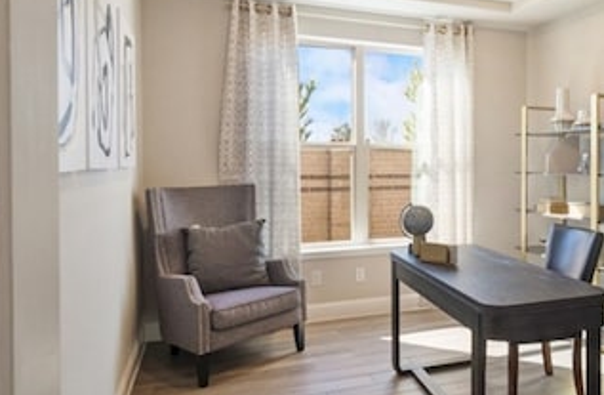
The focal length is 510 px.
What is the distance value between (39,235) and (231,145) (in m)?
3.24

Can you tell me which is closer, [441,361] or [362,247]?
[441,361]

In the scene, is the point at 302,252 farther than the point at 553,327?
Yes

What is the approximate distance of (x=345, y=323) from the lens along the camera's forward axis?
13.9 feet

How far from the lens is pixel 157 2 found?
13.0 feet

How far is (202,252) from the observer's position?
3.61 meters

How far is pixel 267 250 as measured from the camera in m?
4.08

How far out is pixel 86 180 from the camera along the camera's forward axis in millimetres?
2287

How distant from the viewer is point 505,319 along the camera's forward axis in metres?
1.99

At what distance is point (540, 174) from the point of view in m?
4.10

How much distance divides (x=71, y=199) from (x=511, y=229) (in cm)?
373

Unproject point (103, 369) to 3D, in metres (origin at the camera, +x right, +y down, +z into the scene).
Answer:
(-0.84, 0.76, 2.64)

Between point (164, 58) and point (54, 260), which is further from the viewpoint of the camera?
point (164, 58)

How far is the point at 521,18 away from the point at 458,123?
1071mm

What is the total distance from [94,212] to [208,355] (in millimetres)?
1362

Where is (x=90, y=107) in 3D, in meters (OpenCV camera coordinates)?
(-0.79, -0.36, 2.24)

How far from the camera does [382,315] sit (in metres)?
4.35

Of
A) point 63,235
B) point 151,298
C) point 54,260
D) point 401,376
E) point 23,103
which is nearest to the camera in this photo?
point 23,103

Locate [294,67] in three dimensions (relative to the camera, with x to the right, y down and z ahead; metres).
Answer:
(-0.02, -1.02, 4.05)

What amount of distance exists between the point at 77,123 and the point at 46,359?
4.24 ft

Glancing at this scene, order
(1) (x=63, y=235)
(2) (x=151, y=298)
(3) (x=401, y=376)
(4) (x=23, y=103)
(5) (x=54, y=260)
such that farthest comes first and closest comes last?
(2) (x=151, y=298) > (3) (x=401, y=376) > (1) (x=63, y=235) > (5) (x=54, y=260) > (4) (x=23, y=103)

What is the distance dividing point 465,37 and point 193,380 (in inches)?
131

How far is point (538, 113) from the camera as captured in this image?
4349mm
